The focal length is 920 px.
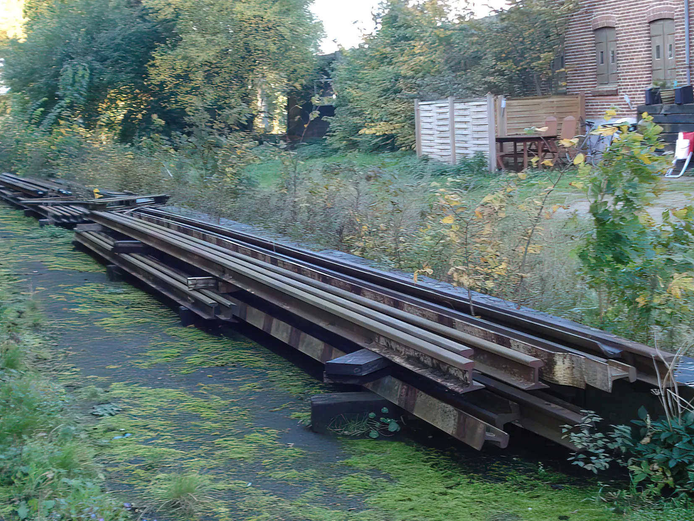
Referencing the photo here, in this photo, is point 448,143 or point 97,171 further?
point 448,143

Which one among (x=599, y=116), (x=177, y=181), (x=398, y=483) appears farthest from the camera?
(x=599, y=116)

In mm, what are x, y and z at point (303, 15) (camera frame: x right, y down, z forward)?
(-1432, -7983, 30569)

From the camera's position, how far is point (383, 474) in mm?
5101

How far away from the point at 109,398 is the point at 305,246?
3.69m

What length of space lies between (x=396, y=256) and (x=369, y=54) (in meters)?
21.5

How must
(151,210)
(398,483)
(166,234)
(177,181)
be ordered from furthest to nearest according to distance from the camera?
(177,181) → (151,210) → (166,234) → (398,483)

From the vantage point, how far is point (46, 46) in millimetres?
26601

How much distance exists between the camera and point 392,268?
8.24m

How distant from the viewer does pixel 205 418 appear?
607cm

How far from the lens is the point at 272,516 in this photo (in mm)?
4531

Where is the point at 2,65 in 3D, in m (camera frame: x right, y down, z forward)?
(-10.51, -5.94, 28.28)

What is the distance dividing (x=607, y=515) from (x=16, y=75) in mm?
26252

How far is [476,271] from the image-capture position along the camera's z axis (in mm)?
7248

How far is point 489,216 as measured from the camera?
7814 millimetres

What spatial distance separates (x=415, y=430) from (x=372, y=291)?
5.12 feet

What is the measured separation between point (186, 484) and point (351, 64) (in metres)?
27.6

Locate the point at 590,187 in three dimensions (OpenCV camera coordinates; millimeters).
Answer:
(1428, -427, 5458)

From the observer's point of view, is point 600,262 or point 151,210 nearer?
point 600,262

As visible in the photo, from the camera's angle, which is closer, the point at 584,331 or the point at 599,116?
the point at 584,331

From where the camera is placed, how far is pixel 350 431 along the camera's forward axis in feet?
18.8

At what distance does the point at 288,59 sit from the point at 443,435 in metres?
22.3

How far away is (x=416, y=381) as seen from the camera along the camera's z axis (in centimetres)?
575
